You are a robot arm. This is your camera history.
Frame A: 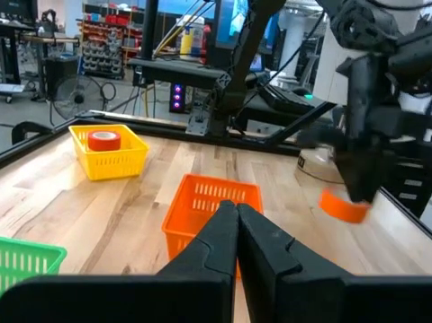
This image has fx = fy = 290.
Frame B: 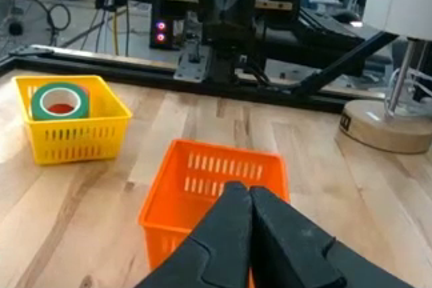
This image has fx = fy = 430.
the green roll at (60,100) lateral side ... left
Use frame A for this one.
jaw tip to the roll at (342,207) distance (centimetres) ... 35.3
